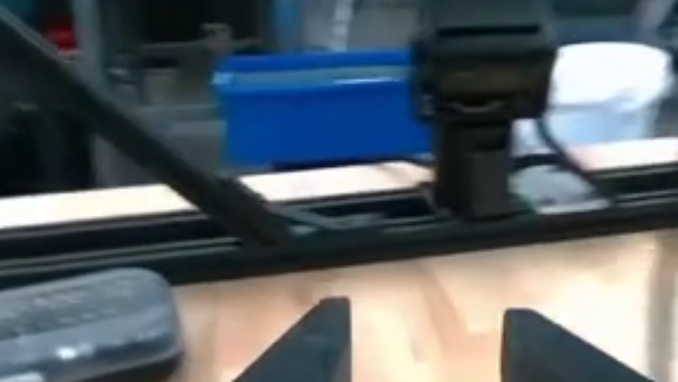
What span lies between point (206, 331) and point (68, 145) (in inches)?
83.89

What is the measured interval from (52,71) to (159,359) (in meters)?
0.164

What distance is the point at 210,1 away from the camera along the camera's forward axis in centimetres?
313.6

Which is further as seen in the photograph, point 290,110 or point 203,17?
point 203,17

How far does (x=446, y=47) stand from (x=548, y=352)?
35.6cm

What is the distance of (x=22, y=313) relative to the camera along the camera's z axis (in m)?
0.362

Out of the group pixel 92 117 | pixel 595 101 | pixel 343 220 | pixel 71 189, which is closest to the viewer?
pixel 92 117

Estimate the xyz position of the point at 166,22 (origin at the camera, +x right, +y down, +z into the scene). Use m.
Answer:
(-0.720, -0.705, 3.190)

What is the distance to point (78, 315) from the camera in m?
0.362

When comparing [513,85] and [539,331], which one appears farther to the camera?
[513,85]

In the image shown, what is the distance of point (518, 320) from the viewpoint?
10.0cm

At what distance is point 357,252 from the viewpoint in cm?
46.6

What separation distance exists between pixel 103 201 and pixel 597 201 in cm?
36.1

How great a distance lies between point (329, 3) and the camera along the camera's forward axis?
4.521 meters

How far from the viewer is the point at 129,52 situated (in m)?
2.836

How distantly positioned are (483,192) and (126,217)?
23.2 centimetres

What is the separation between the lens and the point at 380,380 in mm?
353

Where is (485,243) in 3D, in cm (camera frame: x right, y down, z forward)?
(9.3, 3.3, 47.6)

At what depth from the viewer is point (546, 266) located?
0.454 meters

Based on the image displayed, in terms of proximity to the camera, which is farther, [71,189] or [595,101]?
[71,189]

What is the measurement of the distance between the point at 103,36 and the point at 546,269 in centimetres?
211.1

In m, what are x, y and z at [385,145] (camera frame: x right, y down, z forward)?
(0.118, -0.113, 1.906)

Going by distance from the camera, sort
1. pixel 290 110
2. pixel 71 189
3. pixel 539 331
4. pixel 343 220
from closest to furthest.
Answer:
pixel 539 331, pixel 343 220, pixel 290 110, pixel 71 189
